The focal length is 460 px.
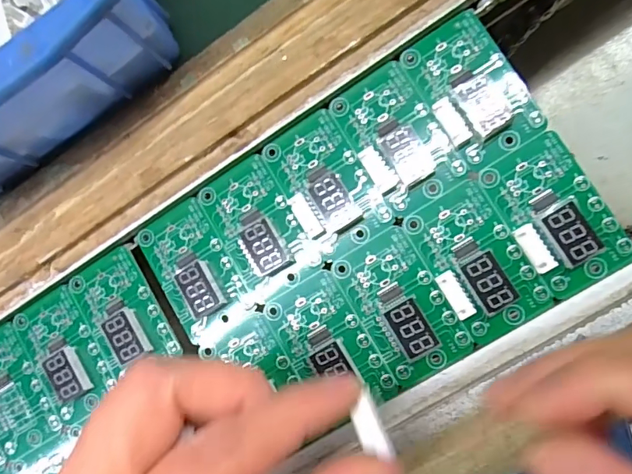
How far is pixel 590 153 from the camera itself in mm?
288

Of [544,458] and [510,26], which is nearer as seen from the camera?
[544,458]

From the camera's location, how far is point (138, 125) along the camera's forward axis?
220 millimetres

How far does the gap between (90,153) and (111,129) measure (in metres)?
0.015

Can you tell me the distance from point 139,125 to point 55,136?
1.55 inches

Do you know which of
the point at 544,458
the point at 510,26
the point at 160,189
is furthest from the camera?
the point at 510,26

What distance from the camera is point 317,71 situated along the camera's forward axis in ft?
0.676

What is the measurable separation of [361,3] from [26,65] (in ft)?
0.424

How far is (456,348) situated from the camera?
0.191 m

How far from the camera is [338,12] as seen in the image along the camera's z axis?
0.670ft

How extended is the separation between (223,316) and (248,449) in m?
0.108

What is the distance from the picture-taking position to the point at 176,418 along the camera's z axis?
0.392ft

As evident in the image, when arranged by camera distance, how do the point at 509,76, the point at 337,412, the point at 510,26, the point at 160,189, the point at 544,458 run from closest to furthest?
the point at 544,458 → the point at 337,412 → the point at 509,76 → the point at 160,189 → the point at 510,26

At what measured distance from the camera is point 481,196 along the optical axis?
195 millimetres

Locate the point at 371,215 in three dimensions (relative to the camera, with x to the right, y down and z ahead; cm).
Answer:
(2.4, -0.9, 20.4)

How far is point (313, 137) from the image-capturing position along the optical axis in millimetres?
213

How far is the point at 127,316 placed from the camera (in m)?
0.219

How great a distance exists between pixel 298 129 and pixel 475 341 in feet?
0.397

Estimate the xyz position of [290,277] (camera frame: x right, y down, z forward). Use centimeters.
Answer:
(-1.1, 1.8, 20.9)

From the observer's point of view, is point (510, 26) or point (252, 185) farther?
point (510, 26)

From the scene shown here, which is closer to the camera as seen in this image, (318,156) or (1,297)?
(318,156)

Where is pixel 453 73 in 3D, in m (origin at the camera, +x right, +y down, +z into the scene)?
(0.060, -0.070, 0.202)

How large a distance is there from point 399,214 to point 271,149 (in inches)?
2.59
